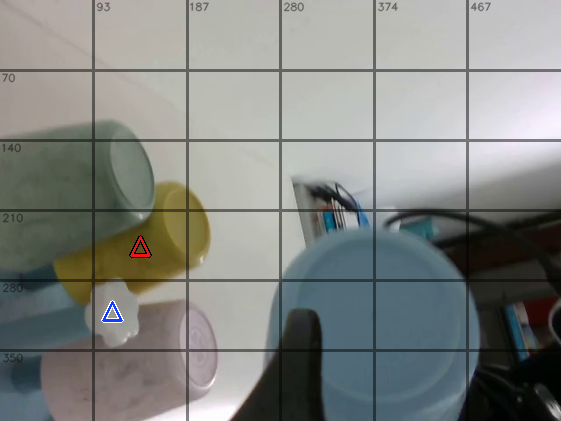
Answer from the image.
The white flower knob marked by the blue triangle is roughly 2.8 cm across.
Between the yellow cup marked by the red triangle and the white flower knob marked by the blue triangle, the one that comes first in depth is the white flower knob.
